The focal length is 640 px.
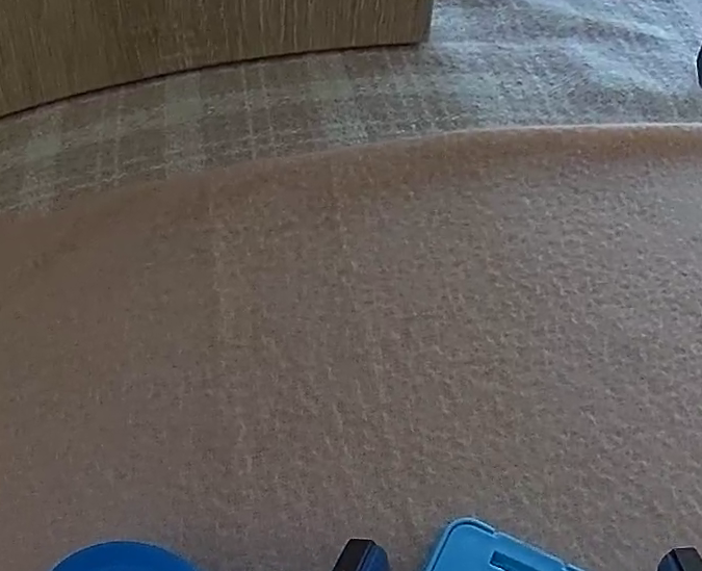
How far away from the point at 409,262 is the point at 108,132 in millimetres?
108

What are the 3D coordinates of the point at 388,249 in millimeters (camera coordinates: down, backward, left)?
(-9, -166, -10)

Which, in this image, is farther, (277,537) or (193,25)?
(193,25)

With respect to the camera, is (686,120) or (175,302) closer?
(175,302)

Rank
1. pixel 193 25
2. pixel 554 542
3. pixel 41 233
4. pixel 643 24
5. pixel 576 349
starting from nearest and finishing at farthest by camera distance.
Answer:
1. pixel 554 542
2. pixel 576 349
3. pixel 41 233
4. pixel 193 25
5. pixel 643 24

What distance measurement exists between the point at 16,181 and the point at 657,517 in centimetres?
20.6

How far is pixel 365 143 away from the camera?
187mm

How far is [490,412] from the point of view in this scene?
5.55 inches

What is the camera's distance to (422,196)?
176mm

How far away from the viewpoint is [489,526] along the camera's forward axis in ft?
0.40

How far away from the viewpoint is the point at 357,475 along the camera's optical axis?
13.3 centimetres

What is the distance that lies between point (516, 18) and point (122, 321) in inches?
7.02

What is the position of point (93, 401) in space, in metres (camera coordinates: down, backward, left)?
(0.025, -0.143, 0.063)

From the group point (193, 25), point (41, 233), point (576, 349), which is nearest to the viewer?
point (576, 349)

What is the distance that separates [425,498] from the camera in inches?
5.12

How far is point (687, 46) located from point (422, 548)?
0.755 ft

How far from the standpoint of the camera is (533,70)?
0.21m

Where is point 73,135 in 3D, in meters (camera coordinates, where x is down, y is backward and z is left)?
(-0.051, -0.193, 0.093)

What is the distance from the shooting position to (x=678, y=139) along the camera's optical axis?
19.1cm

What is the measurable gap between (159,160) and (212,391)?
0.08m

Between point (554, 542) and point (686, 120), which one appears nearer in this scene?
point (554, 542)

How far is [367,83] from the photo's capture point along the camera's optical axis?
0.20m

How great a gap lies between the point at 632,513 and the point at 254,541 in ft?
0.28
